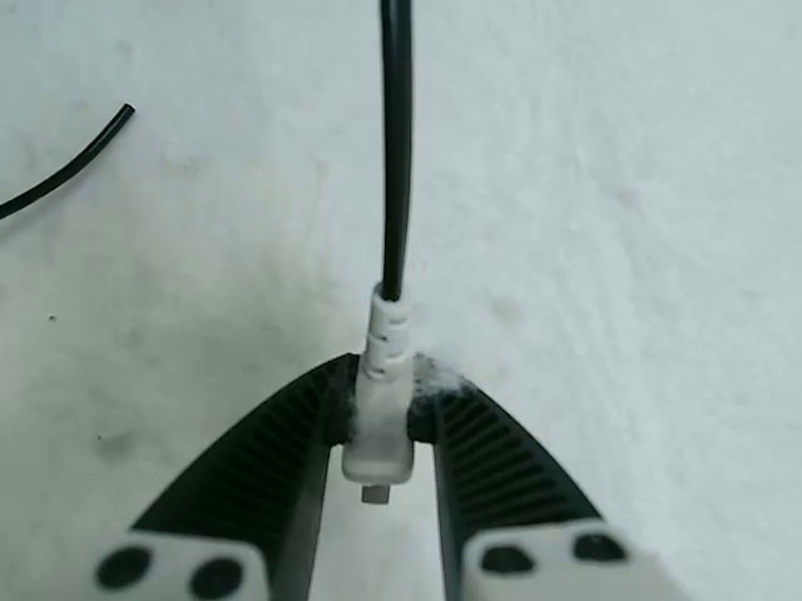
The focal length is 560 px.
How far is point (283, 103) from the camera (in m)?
0.182
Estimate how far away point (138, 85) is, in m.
0.185
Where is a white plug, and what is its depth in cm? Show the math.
Location: (377, 453)
Edges: (355, 386), (412, 386)
Span in the image = 412 − 355 = 57 px
True span ≈ 1.3 cm
Distance from the camera = focal length × true span ÷ span in the image = 560 × 1.3 ÷ 57 = 12.8 cm
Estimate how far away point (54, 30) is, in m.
0.189
